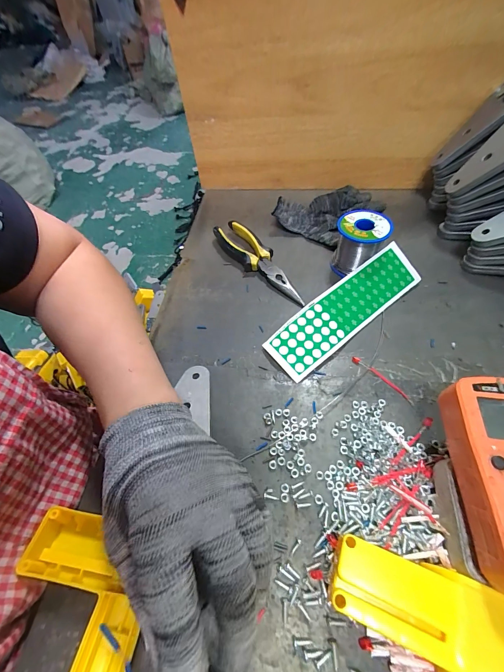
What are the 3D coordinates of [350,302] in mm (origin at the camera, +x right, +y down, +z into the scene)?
(120, -41, 343)

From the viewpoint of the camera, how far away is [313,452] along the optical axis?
26.1 centimetres

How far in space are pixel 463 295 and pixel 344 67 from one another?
1.177ft

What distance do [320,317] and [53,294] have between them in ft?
0.878

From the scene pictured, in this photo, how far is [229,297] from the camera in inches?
15.12

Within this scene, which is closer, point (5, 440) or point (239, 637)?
point (239, 637)

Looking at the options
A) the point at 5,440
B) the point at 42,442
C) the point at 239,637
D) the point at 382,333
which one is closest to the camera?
the point at 239,637

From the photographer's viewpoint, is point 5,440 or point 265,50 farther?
point 265,50

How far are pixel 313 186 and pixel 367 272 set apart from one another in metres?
0.260

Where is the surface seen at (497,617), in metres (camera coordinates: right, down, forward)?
(0.145, 0.166, 0.166)

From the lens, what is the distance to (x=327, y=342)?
317 millimetres

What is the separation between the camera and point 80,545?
8.96 inches

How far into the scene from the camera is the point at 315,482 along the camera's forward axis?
0.246 metres

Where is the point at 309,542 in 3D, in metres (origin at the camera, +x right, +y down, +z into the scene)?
(0.045, 0.163, 0.223)

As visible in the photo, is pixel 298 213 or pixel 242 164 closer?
pixel 298 213

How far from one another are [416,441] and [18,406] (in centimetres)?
32.7

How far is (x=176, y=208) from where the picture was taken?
209.4 cm

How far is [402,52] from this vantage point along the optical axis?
37.7 centimetres

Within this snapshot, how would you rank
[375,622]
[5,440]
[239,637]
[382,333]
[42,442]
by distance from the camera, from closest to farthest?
[239,637] < [375,622] < [5,440] < [42,442] < [382,333]

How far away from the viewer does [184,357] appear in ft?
1.093

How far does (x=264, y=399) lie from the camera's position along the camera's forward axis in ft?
0.960

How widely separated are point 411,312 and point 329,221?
191 millimetres

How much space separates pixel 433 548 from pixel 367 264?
29.2cm
